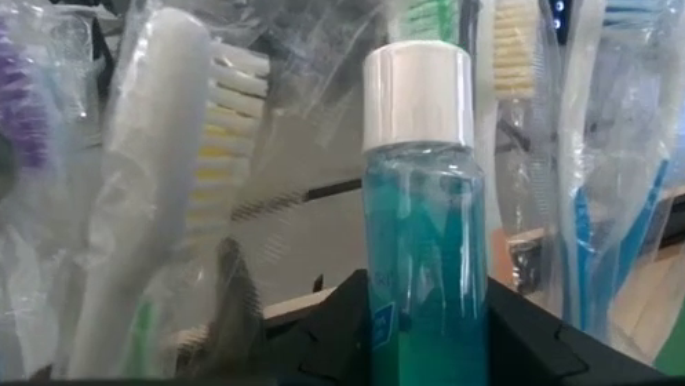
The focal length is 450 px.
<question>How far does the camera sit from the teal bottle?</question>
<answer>8.2 cm</answer>
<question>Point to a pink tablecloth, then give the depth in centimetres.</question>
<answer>no pink tablecloth in view</answer>
